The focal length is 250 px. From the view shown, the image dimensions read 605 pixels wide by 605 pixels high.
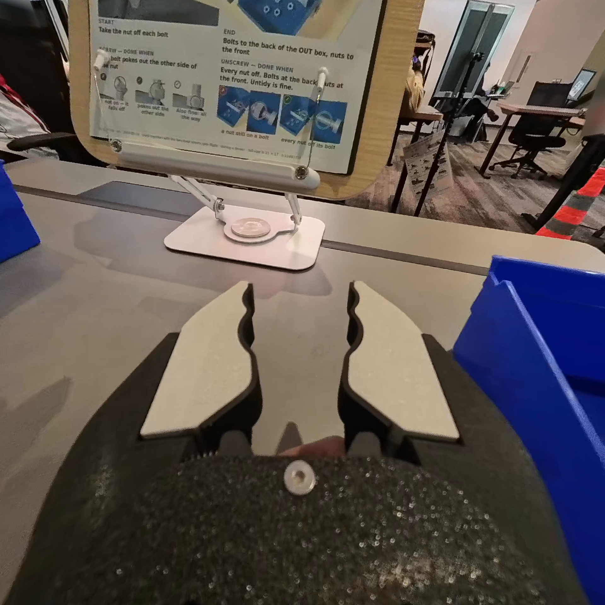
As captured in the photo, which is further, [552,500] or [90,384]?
[90,384]

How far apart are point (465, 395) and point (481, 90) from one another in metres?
6.592

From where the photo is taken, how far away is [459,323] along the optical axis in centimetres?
29.1

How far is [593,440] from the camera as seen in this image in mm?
100

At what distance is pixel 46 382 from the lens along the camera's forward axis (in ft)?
0.684

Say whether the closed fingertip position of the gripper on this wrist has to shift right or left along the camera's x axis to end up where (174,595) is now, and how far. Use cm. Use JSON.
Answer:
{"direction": "left", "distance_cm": 1.8}

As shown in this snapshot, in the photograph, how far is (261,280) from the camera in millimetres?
326

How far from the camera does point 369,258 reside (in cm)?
38.1

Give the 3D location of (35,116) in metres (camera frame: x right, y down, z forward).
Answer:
(-1.060, -0.738, 1.007)

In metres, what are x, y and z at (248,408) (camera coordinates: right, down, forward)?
(-0.015, 0.030, 0.071)

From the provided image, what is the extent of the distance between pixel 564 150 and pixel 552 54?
152.1 centimetres

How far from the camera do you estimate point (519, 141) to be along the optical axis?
3.416m

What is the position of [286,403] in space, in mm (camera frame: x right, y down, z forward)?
(-13, 83, 209)

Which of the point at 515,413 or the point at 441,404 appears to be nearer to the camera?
the point at 441,404

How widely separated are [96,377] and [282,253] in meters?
0.251

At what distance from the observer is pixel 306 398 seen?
212 mm

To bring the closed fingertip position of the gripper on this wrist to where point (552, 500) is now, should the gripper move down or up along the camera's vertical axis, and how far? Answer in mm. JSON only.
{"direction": "down", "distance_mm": 99}

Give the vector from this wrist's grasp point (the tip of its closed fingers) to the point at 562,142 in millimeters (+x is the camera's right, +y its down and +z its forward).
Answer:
(3352, -2044, 3123)

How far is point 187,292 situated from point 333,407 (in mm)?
208

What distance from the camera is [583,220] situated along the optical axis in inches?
98.19

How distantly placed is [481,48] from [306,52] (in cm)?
150.2

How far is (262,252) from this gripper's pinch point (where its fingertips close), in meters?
0.240

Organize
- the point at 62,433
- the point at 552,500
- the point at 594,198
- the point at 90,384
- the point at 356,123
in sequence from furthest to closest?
the point at 594,198 > the point at 356,123 > the point at 90,384 > the point at 62,433 > the point at 552,500

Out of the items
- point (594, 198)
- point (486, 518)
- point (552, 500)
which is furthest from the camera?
point (594, 198)

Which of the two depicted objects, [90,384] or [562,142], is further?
[562,142]

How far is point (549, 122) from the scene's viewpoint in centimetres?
320.1

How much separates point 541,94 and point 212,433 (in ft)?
17.484
